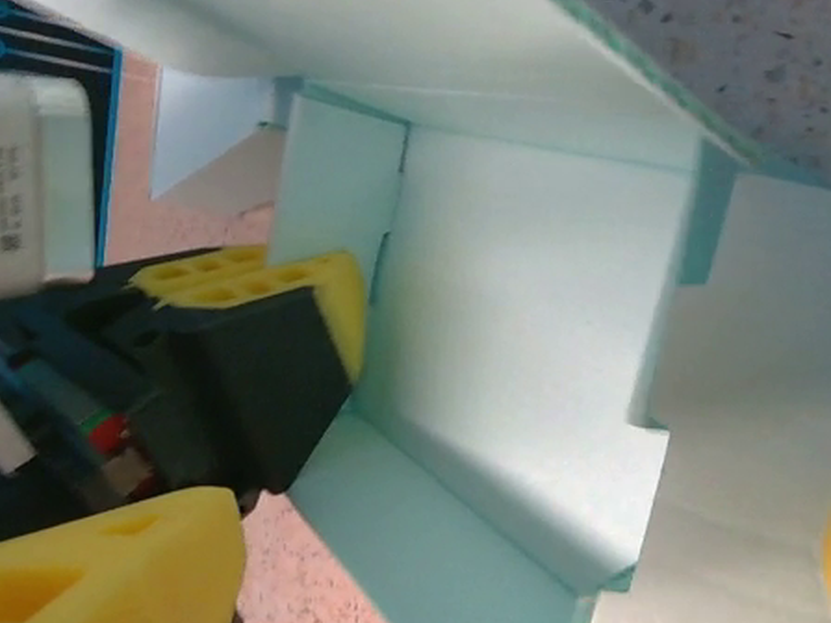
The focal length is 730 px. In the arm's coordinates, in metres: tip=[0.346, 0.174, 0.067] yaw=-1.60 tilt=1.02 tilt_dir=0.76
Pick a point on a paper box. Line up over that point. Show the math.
Paper box: at (613, 288)
Going straight down, the gripper lands at: (775, 483)
Offset right in the picture: about -0.035 m
Offset up in the picture: about 0.039 m
Picture right, in the arm's axes = (cos(yaw), sin(yaw)) = (cos(-1.60), sin(-1.60)) = (-0.029, -1.000)
Picture up, in the arm's axes = (-sin(yaw), cos(yaw)) = (1.000, -0.029)
Move = offset right * picture right + offset up * picture up = -0.035 * (-0.029, -1.000) + 0.039 * (1.000, -0.029) = (0.040, 0.034) m
New position = tip + move = (0.346, 0.174) + (0.040, 0.034) = (0.386, 0.208) m
Distance to move = sqrt(0.040^2 + 0.034^2) = 0.052 m
Already lined up (within 0.02 m)? 0.052 >= 0.02, so no
